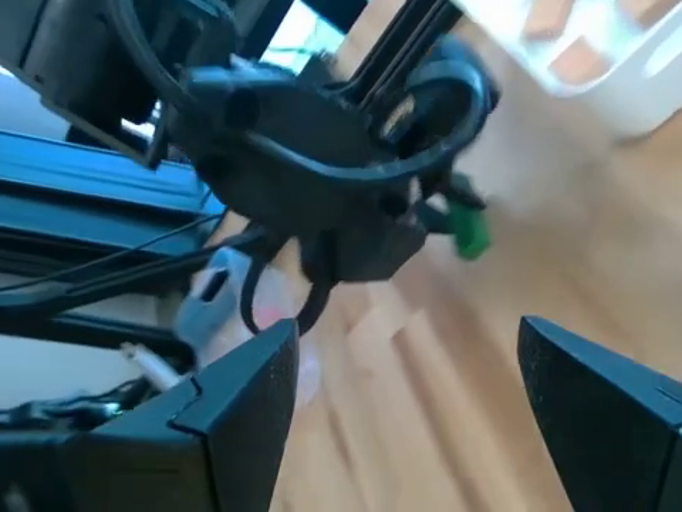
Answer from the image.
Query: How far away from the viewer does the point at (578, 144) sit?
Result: Roughly 32.3 centimetres from the viewpoint.
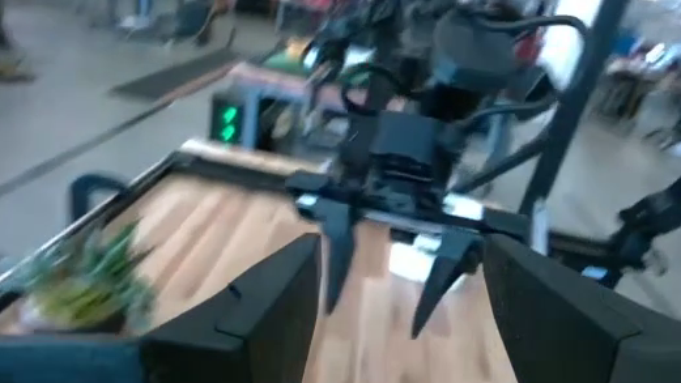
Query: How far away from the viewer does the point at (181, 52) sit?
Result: Roughly 521.0 centimetres from the viewpoint.
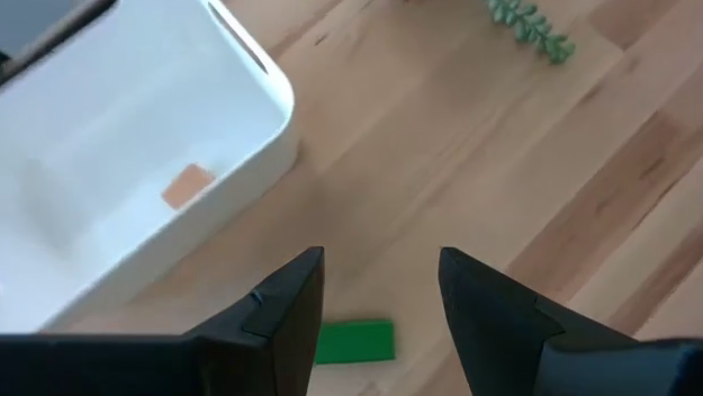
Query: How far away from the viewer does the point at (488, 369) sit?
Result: Roughly 7.6 centimetres from the viewpoint.
